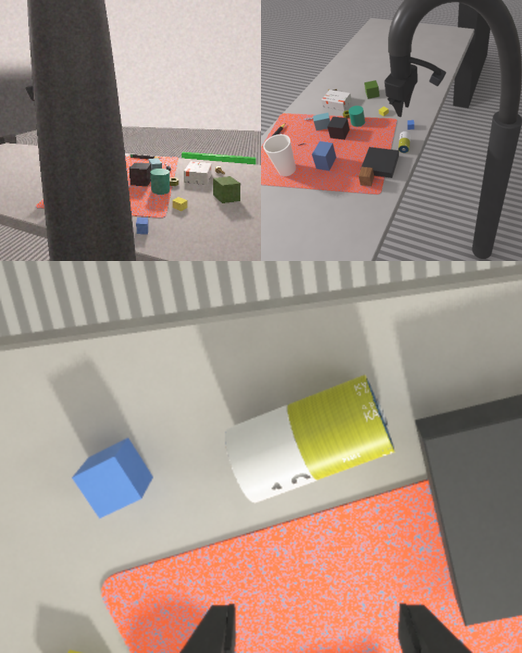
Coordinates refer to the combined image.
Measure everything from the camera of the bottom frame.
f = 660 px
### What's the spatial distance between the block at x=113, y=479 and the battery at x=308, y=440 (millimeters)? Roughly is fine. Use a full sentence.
The vector from the block at x=113, y=479 to the battery at x=308, y=440 has a length of 85mm.

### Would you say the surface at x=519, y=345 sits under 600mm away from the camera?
yes

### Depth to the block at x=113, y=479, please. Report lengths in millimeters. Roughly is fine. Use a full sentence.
Judging by eye, the block at x=113, y=479 is 275mm from the camera.

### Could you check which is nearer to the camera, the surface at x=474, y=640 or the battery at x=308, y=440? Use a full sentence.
The nearer to the camera, of the surface at x=474, y=640 and the battery at x=308, y=440, is the battery at x=308, y=440.

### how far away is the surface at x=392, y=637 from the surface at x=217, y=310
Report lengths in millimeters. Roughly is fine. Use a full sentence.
From the surface at x=217, y=310 to the surface at x=392, y=637 it is 175mm.

